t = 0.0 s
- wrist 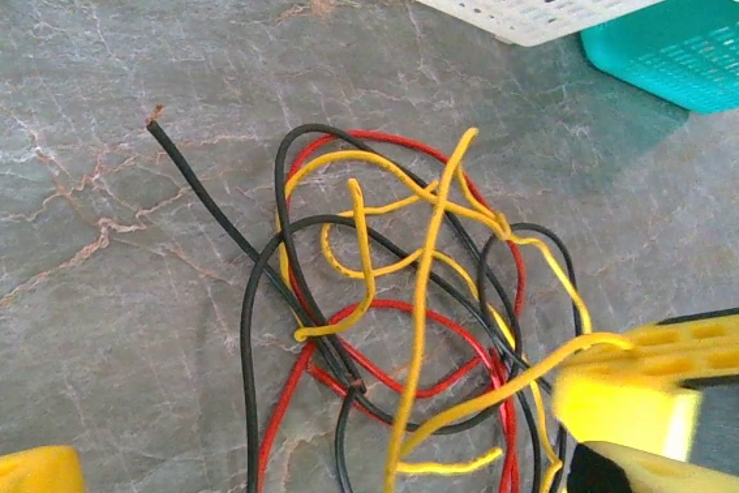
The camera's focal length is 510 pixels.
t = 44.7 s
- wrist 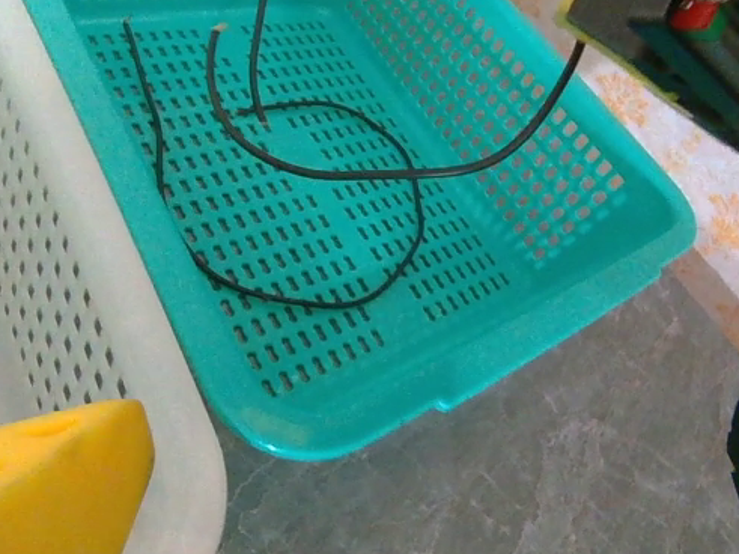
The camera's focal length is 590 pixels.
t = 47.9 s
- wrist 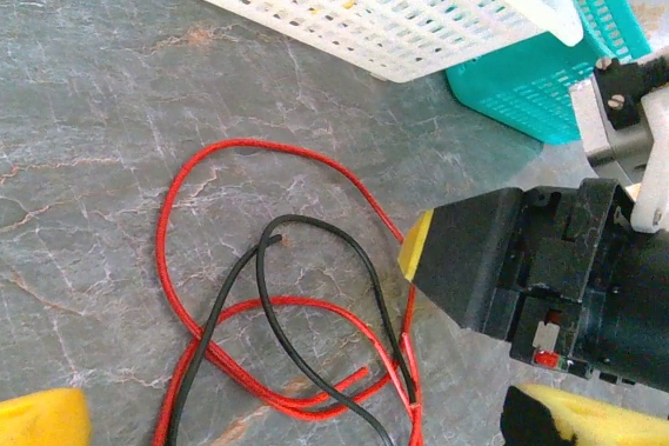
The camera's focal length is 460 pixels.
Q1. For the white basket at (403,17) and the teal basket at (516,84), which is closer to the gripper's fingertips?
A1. the white basket

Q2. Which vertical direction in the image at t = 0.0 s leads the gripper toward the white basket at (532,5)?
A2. up

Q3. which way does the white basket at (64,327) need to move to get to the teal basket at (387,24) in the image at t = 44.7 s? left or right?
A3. right

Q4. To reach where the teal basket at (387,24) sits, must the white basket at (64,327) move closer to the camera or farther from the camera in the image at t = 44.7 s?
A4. farther

